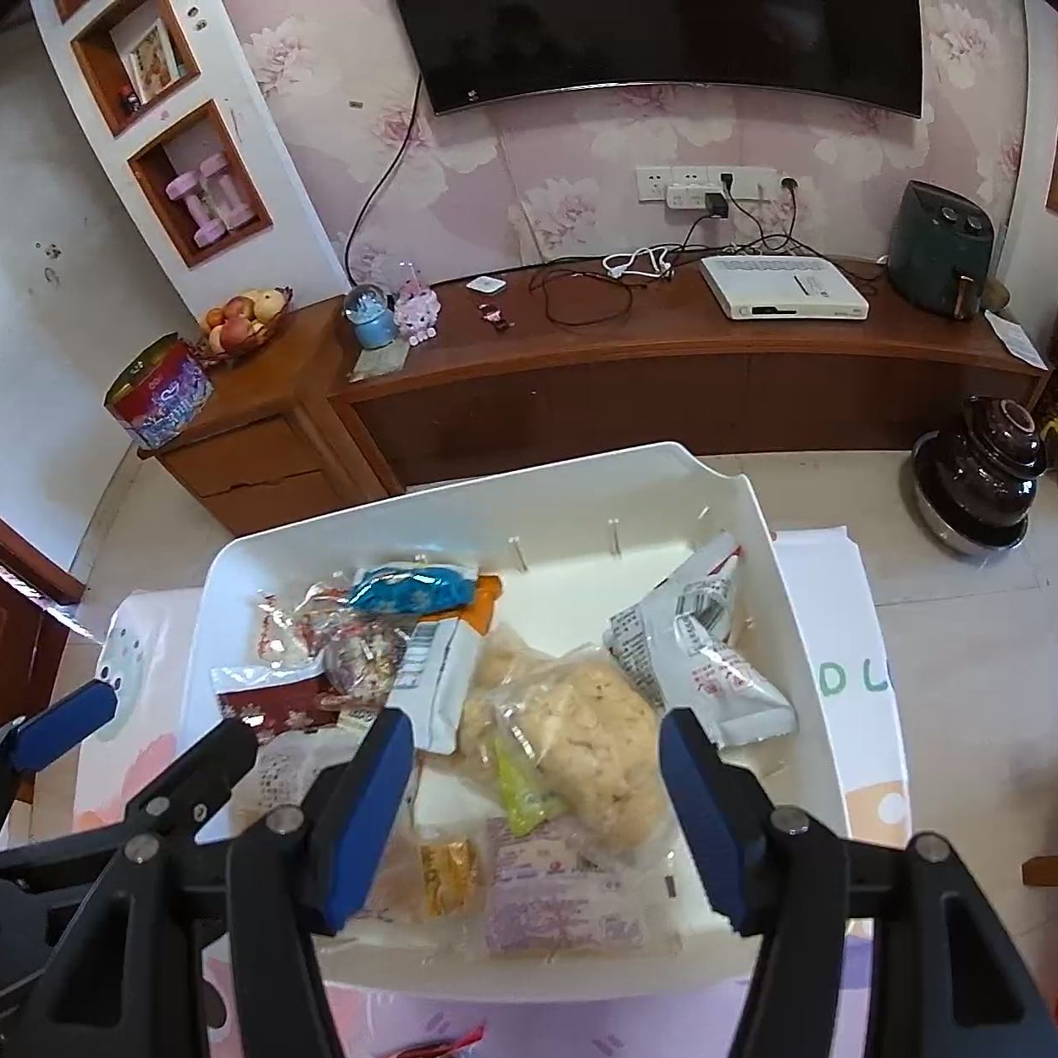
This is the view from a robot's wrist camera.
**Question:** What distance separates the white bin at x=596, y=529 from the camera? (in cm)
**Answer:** Somewhere near 30.5 cm.

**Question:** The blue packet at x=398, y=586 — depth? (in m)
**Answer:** Looks like 0.290 m.

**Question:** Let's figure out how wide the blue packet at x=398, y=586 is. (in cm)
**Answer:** 3.0 cm or so.

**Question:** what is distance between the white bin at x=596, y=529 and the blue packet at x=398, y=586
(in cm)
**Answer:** About 12.0 cm apart.

